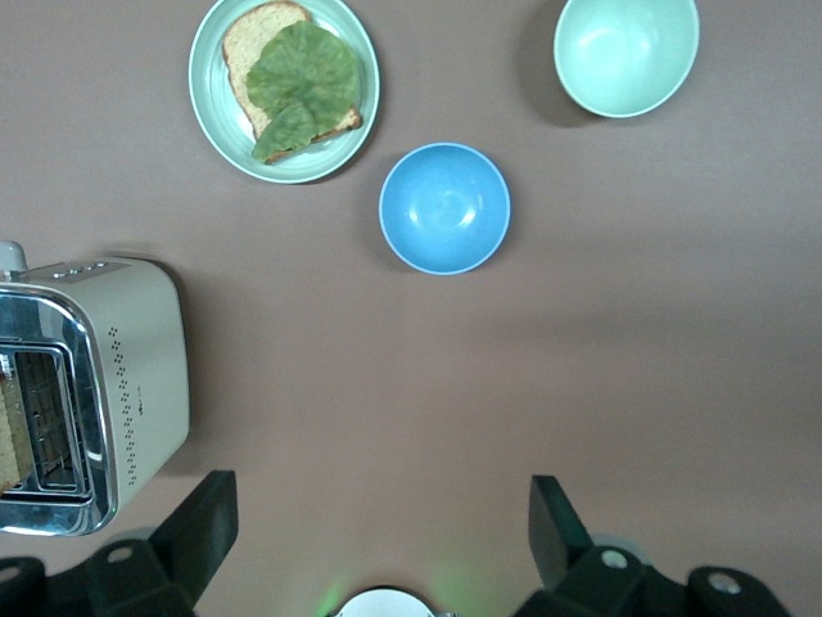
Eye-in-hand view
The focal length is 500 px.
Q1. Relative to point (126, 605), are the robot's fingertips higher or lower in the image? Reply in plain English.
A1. The robot's fingertips are higher in the image.

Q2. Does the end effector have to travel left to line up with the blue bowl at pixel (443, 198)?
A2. Nope

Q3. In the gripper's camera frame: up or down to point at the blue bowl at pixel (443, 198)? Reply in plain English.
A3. Up, in the image.

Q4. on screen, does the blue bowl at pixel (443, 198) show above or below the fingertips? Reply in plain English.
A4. The blue bowl at pixel (443, 198) appears above the fingertips in the image.

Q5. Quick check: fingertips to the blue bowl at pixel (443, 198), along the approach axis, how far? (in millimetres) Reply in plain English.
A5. 406mm or so.

